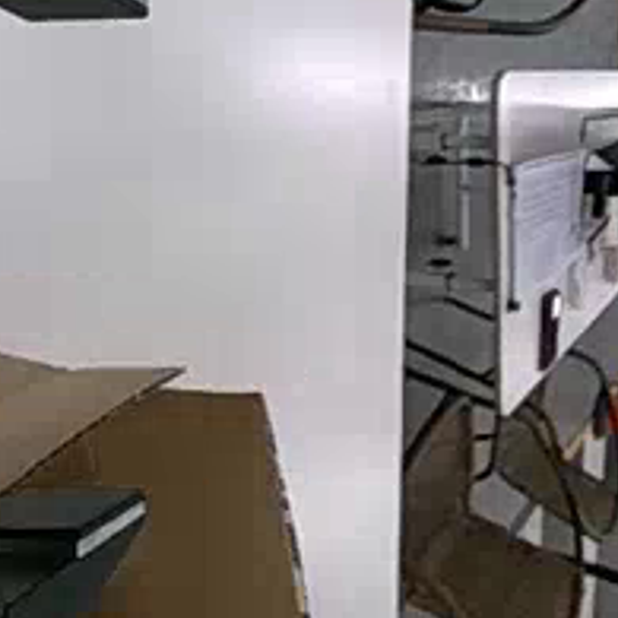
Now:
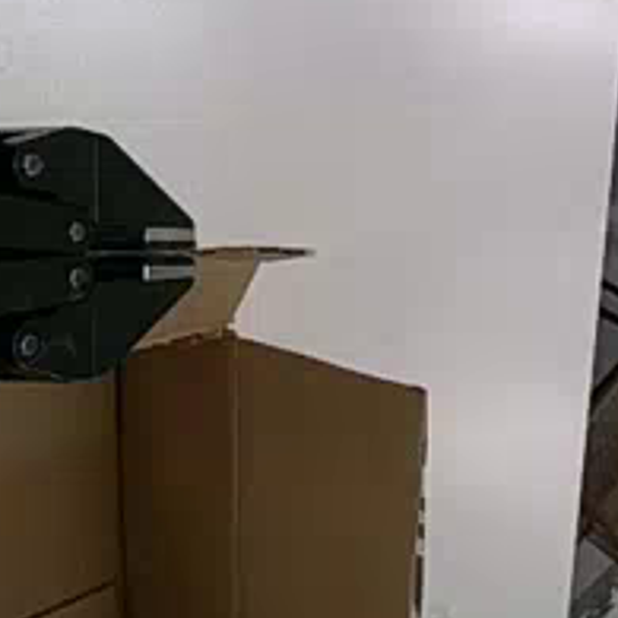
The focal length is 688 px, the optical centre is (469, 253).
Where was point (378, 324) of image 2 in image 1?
hidden
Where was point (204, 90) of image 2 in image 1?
out of view
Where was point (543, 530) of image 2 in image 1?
[365, 602]
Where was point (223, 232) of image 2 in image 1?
[22, 356]
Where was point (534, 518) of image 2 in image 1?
[355, 591]
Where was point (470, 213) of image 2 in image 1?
[274, 308]
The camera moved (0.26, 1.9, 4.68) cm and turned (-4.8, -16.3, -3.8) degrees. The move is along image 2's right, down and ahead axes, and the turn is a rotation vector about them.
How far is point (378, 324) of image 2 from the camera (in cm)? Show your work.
In image 1: hidden, so can't triangulate
Depth by eye ≈ 41.9 cm
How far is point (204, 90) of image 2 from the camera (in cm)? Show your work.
In image 1: out of view, so can't triangulate
Depth by eye ≈ 30.7 cm
